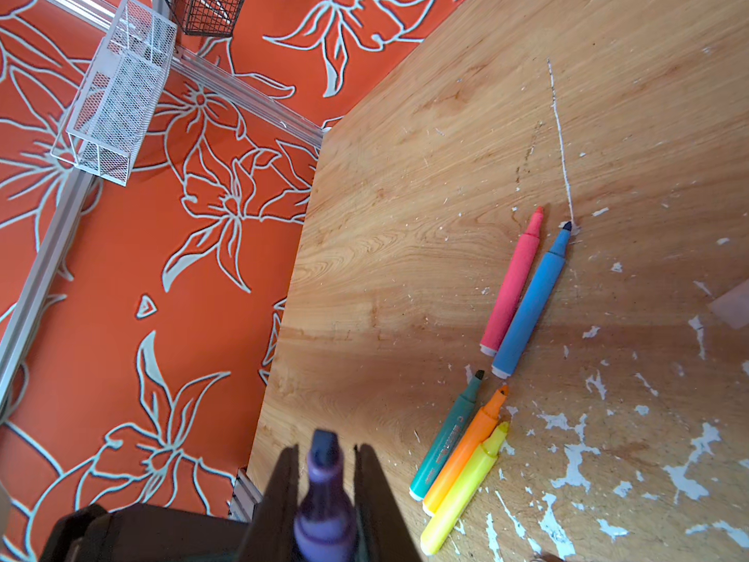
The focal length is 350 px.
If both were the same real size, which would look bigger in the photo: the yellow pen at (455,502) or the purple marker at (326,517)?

The purple marker

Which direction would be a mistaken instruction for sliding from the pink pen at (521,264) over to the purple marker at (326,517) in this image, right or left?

Right

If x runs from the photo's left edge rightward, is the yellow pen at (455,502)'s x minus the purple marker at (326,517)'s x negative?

No

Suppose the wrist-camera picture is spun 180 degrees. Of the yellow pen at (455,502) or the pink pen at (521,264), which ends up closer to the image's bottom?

The pink pen

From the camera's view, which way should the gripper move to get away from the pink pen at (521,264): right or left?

Left

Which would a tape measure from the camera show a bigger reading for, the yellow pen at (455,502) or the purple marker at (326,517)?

The yellow pen

